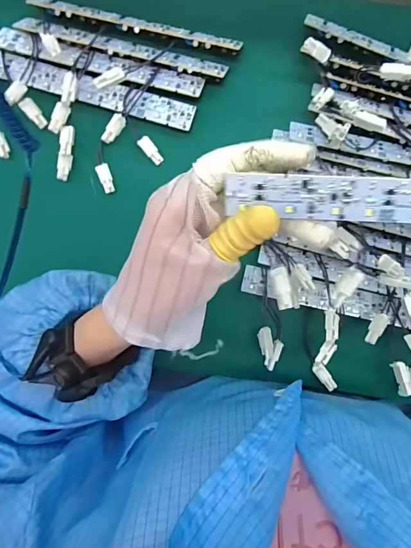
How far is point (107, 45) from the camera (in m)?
0.342
